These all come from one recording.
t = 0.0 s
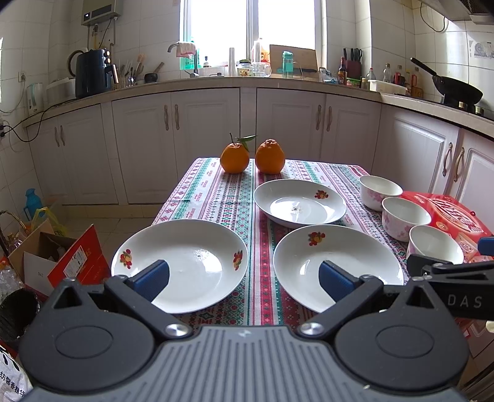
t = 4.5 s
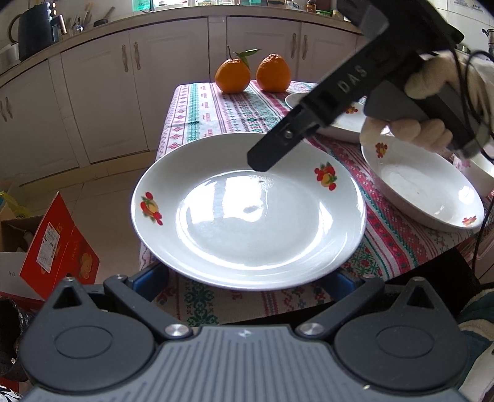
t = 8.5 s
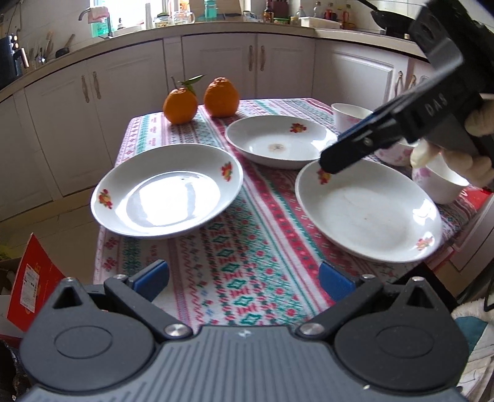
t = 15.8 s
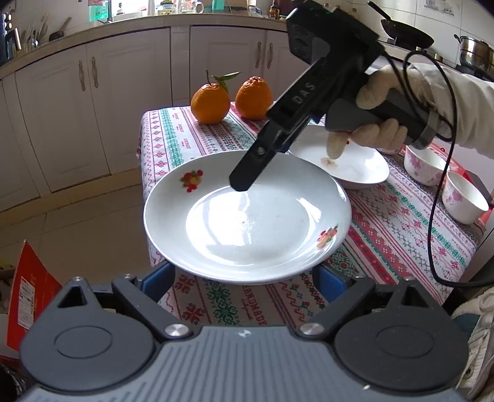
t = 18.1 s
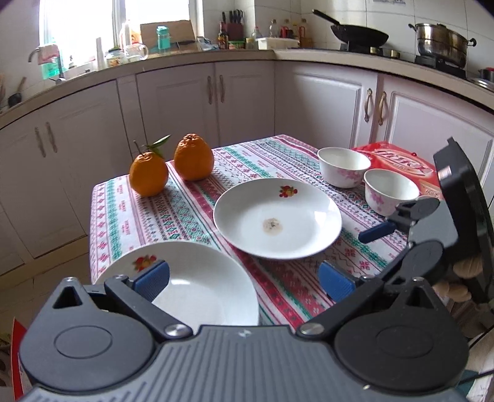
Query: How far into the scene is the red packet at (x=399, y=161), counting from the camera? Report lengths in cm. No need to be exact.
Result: 57 centimeters.
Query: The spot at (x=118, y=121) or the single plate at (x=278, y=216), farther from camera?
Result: The spot at (x=118, y=121).
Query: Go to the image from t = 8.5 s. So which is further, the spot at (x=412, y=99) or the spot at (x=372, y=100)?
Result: The spot at (x=372, y=100).
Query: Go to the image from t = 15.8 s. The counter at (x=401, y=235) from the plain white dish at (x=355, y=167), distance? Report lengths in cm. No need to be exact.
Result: 16 centimeters.
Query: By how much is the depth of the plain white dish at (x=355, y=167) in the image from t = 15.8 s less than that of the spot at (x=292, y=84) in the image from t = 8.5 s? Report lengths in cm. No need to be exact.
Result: 83 centimeters.
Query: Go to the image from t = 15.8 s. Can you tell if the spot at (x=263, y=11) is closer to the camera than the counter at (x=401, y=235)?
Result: No.
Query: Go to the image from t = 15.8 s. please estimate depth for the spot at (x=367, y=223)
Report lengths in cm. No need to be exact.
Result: 26 centimeters.
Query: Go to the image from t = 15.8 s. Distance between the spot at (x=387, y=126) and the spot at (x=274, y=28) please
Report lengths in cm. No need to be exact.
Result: 106 centimeters.
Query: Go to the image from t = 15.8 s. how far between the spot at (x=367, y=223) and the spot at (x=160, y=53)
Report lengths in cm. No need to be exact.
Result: 101 centimeters.
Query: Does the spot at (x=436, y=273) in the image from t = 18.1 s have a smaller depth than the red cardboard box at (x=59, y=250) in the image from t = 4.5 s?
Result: Yes.
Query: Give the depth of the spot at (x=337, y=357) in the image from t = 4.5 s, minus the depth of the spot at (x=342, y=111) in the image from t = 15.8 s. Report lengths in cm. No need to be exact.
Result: -14 centimeters.
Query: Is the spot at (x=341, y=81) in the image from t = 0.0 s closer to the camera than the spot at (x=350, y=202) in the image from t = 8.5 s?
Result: No.
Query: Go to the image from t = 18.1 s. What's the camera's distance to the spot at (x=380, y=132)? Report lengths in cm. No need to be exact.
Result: 80 centimeters.
